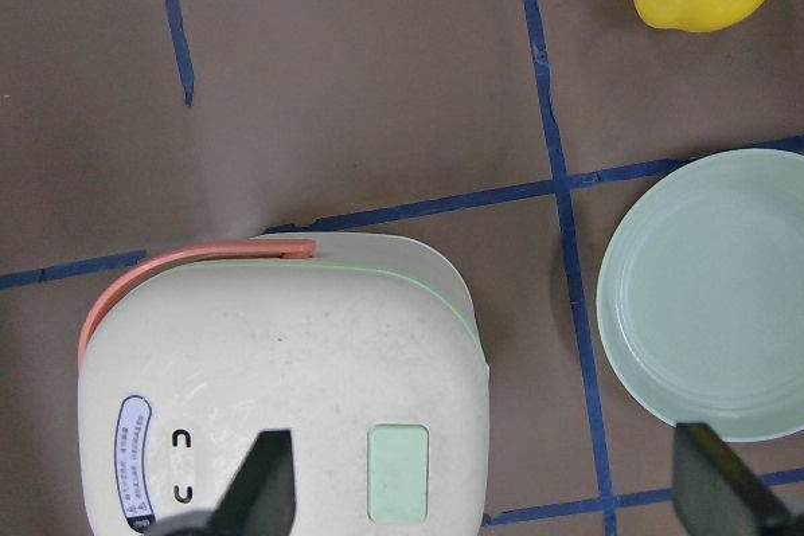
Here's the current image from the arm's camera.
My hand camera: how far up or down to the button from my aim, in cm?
5.1 centimeters down

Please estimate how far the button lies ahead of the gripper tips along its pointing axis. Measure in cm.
About 10.5 centimeters

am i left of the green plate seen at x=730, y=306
Yep

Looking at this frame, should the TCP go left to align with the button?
Yep

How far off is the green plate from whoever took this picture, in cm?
About 43.2 centimeters

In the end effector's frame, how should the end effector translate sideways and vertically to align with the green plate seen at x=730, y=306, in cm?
19.4 centimeters right, then 3.2 centimeters down

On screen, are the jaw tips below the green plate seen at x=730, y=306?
Yep

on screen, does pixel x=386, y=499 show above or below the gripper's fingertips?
Below

